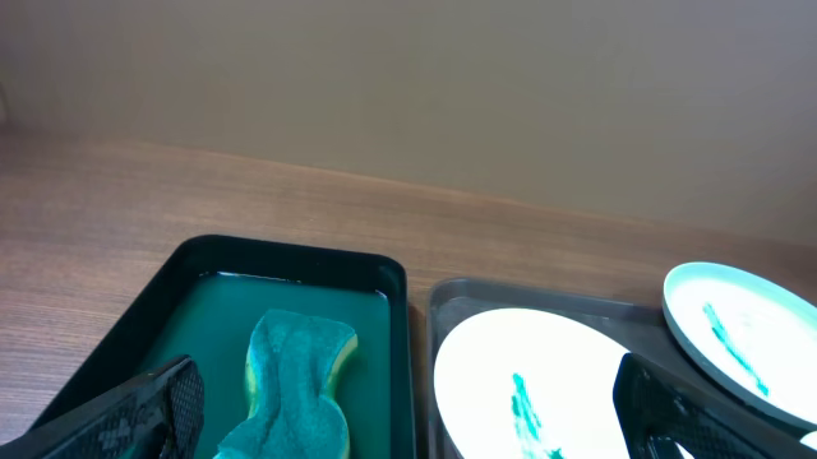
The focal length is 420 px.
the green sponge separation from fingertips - 16.3 cm
